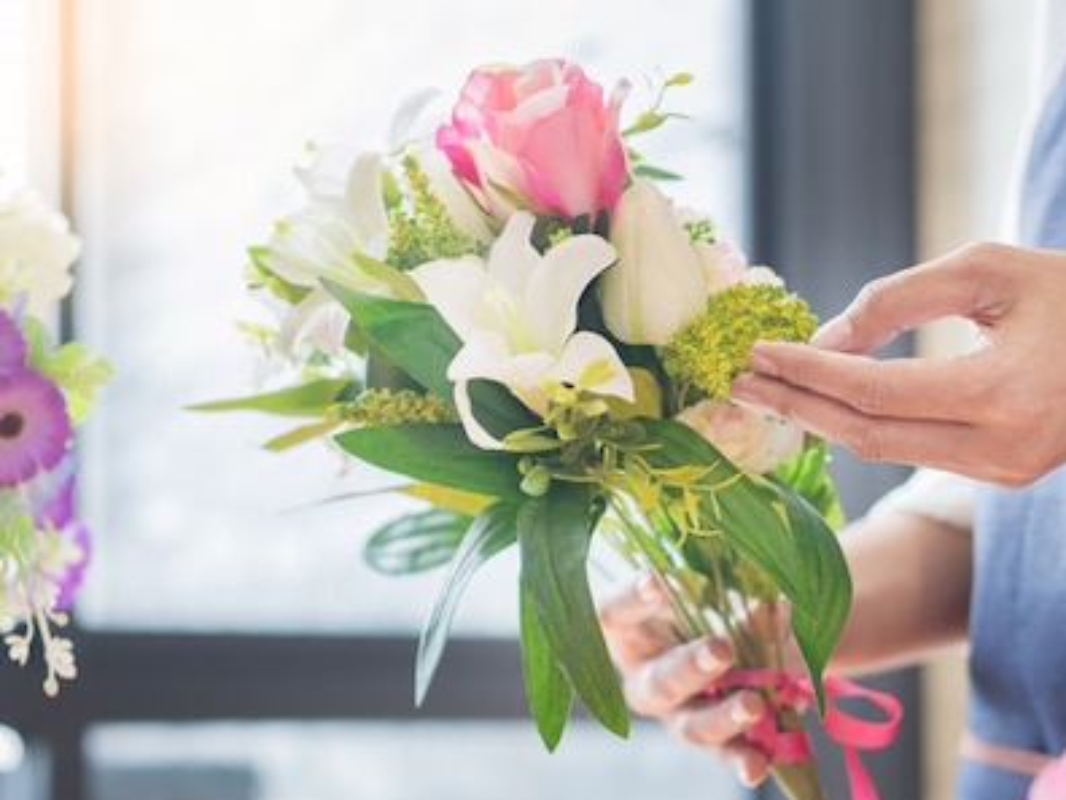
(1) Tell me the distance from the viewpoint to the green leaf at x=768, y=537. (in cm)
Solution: 140.8 cm.
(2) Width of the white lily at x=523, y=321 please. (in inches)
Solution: 3.2 in.
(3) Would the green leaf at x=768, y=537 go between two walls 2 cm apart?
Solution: No.
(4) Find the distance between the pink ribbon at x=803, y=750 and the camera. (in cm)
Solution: 161.4 cm.
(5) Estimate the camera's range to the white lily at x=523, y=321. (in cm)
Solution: 134.8 cm.
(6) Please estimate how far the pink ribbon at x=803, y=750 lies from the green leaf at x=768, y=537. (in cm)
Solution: 23.3 cm.
